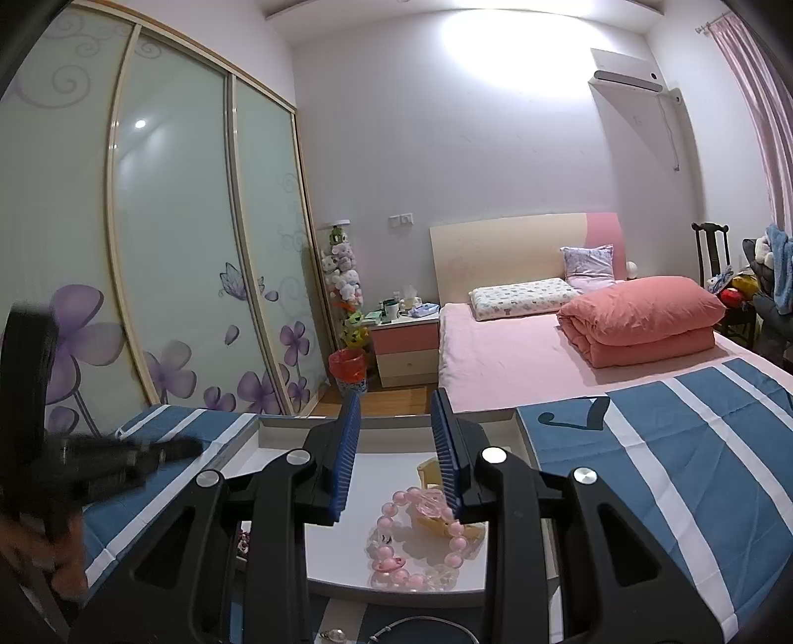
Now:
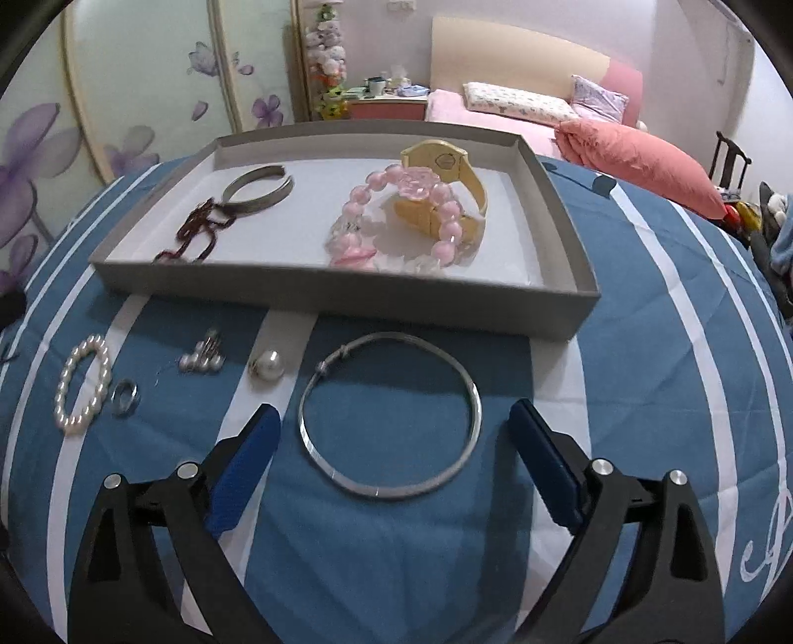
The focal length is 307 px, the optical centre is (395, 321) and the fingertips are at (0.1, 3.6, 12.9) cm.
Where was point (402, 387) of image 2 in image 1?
out of view
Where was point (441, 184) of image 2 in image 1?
[449, 505]
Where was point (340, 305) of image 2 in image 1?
[383, 601]
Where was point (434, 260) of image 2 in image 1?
[447, 567]
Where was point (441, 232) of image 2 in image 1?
[451, 544]
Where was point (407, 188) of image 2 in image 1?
[425, 509]
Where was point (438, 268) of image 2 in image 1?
[451, 570]
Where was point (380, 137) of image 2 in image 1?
[402, 431]
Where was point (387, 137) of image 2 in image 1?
[407, 431]
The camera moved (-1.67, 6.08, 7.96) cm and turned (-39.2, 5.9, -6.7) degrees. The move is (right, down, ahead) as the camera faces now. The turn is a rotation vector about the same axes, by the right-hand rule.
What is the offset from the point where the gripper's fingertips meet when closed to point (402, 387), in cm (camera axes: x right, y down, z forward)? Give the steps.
Match in image 1: out of view, so can't triangulate
Depth by eye ≈ 12.4 cm
Right of the camera = (x - centre x) × depth / focal length = (402 - 395) × 12.4 / 307 = 0.3 cm
Down from the camera = (y - centre y) × depth / focal length = (387 - 321) × 12.4 / 307 = 2.7 cm
From the fingertips = (right, down, depth) - fingertips = (0.3, 2.7, 12.4) - (0.1, 3.6, 12.9) = (0.2, -0.9, -0.5) cm
Between the fingers? maybe
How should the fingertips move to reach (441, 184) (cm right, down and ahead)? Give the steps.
Match in image 1: (449, 505)
Lens distortion: too large to triangulate
Depth by eye ≈ 15.4 cm
Right of the camera ≈ 2.5 cm
Down from the camera ≈ -7.5 cm
From the fingertips = (right, down, depth) - fingertips = (2.5, -7.5, 15.4) - (0.1, 3.6, 12.9) = (2.4, -11.1, 2.5) cm
Between the fingers? no
